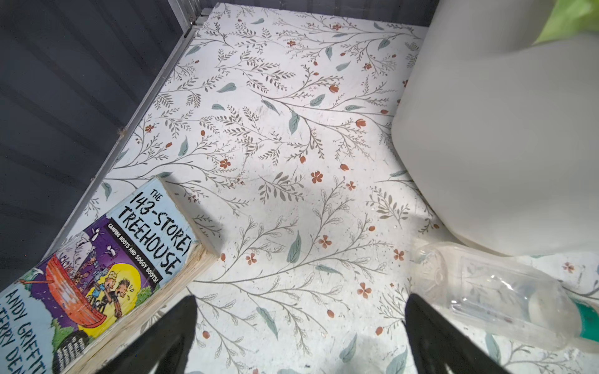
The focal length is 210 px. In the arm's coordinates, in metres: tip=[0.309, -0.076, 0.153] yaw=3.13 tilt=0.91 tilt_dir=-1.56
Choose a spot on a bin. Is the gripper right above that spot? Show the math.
Bin: at (503, 129)
Spot straight below the gripper: (302, 301)
Gap right in the picture ≈ 0.134 m
Gap up in the picture ≈ 0.095 m
Picture right, in the arm's axes = (cos(yaw), sin(yaw)) = (cos(3.13), sin(3.13)) = (-1.000, 0.012)
Picture up, in the arm's axes = (-sin(yaw), cos(yaw)) = (-0.012, -1.000)
Move = gap right × picture right + gap up × picture up = 0.134 × (-1.000, 0.012) + 0.095 × (-0.012, -1.000) = (-0.135, -0.093) m
Goal = tip + move = (0.309, -0.076) + (-0.135, -0.093) = (0.174, -0.169) m
Distance to move = √((-0.135)² + (-0.093)²) = 0.164 m
Lined up (within 0.02 m)? 0.164 ≥ 0.02, so no
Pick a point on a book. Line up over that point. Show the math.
Book: at (107, 259)
Spot straight below the gripper: (302, 301)
Gap right in the picture ≈ -0.204 m
Gap up in the picture ≈ 0.040 m
Picture right, in the arm's axes = (cos(yaw), sin(yaw)) = (cos(3.13), sin(3.13)) = (-1.000, 0.012)
Picture up, in the arm's axes = (-sin(yaw), cos(yaw)) = (-0.012, -1.000)
Move = gap right × picture right + gap up × picture up = -0.204 × (-1.000, 0.012) + 0.040 × (-0.012, -1.000) = (0.204, -0.042) m
Goal = tip + move = (0.309, -0.076) + (0.204, -0.042) = (0.513, -0.118) m
Distance to move = √(0.204² + (-0.042)²) = 0.208 m
Already lined up (within 0.02 m)? 0.208 ≥ 0.02, so no
